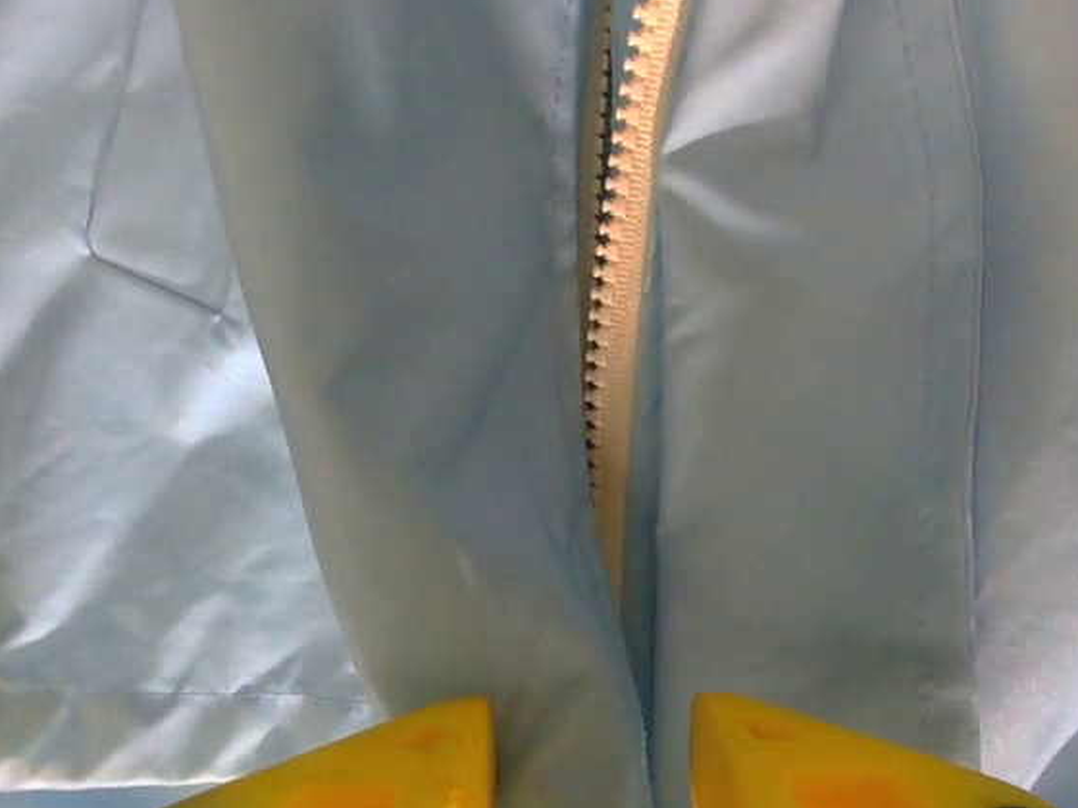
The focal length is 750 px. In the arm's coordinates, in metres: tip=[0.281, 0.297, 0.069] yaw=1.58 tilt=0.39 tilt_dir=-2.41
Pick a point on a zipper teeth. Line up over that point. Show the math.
Zipper teeth: at (615, 276)
Going straight down, the gripper lands at: (614, 690)
Gap right in the image: about -0.004 m
Gap up in the image: about 0.058 m
Image right, in the arm's axes = (cos(yaw), sin(yaw)) = (cos(1.58), sin(1.58)) = (-0.009, 1.000)
Image up, in the arm's axes = (-sin(yaw), cos(yaw)) = (-1.000, -0.009)
Move = gap right * image right + gap up * image up = -0.004 * (-0.009, 1.000) + 0.058 * (-1.000, -0.009) = (-0.058, -0.005) m
Goal = tip + move = (0.281, 0.297) + (-0.058, -0.005) = (0.223, 0.292) m
Length of the move = sqrt((-0.058)^2 + (-0.005)^2) = 0.058 m
Lined up before moving (within 0.02 m)? 0.058 >= 0.02, so no
